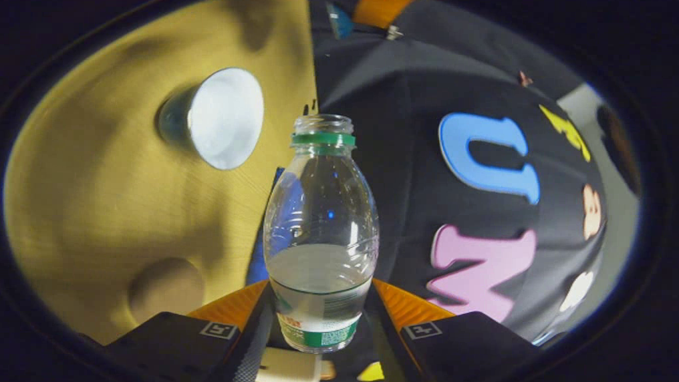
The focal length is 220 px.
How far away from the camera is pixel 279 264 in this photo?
102 mm

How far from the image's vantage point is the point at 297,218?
3.89 inches

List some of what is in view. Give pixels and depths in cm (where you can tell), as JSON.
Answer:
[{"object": "cup", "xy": [219, 117]}, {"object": "bottle", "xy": [321, 226], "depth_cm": 9.8}]

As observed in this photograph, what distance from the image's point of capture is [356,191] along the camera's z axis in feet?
0.35

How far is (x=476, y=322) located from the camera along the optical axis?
0.07 metres

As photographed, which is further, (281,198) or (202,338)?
(281,198)

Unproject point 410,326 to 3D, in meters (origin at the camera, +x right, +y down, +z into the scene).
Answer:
(0.033, 0.064, 0.075)

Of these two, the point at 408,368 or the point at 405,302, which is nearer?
the point at 408,368

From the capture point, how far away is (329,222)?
0.10 m

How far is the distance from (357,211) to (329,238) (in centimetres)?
1.9

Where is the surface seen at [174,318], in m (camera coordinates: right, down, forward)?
(-0.073, 0.063, 0.061)

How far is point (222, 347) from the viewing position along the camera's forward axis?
5.0cm

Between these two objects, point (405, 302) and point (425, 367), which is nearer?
point (425, 367)

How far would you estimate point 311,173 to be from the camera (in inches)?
4.06

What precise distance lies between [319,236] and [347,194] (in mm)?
26

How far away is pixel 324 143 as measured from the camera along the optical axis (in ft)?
0.34

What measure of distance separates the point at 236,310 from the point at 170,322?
3.7 centimetres
